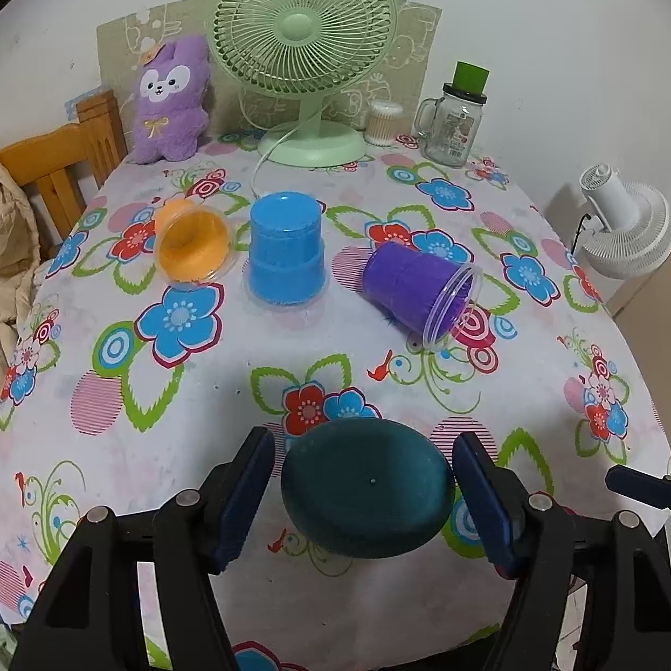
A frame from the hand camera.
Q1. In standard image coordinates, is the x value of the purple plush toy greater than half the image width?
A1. no

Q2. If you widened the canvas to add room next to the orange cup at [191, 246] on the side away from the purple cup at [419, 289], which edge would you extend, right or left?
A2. left

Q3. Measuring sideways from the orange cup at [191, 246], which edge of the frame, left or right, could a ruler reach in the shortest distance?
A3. left

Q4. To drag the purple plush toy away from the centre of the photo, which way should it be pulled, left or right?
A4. left

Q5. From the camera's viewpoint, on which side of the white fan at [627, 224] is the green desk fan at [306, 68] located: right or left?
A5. left

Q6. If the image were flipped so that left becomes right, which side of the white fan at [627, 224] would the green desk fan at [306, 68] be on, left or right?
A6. right

